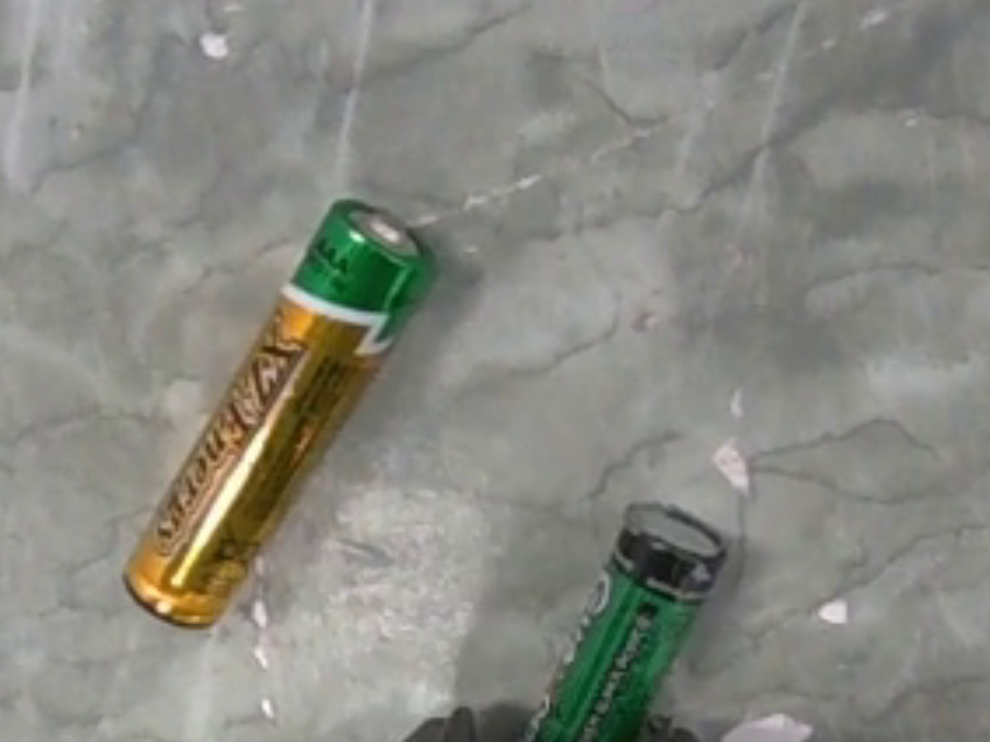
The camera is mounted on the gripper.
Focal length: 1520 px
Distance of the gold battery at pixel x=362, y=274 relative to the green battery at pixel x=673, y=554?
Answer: 3.6 centimetres.
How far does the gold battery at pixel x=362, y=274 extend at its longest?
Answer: 4.3 centimetres.
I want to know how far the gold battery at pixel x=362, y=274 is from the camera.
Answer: 12.7 centimetres.
